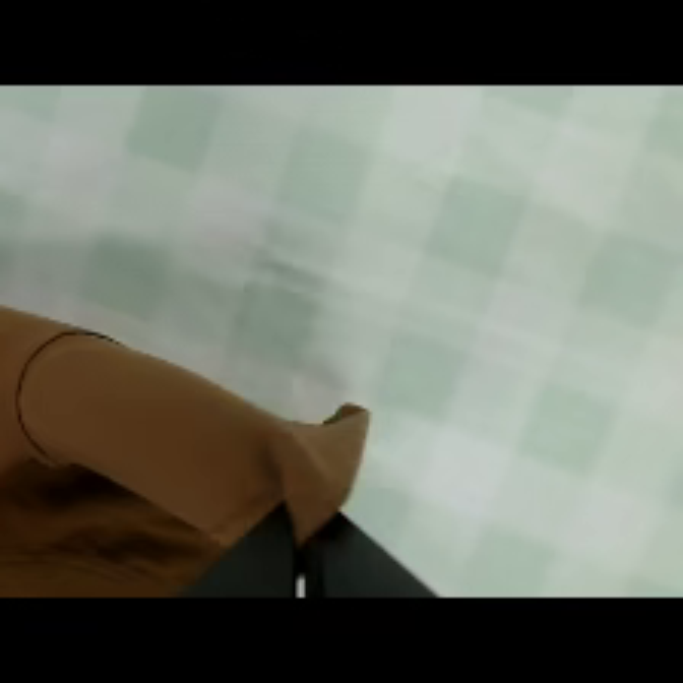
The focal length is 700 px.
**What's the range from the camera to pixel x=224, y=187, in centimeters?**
34

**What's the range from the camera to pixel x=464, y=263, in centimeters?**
34

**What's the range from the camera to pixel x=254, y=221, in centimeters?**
34

